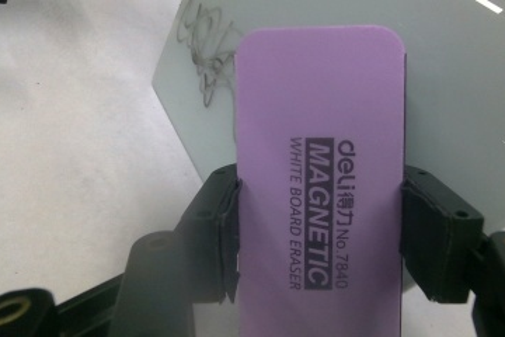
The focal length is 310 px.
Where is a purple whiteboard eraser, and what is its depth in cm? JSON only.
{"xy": [320, 75], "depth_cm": 7.9}
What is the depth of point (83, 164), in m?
0.181
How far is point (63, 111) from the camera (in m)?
0.201
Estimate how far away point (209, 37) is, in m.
0.183
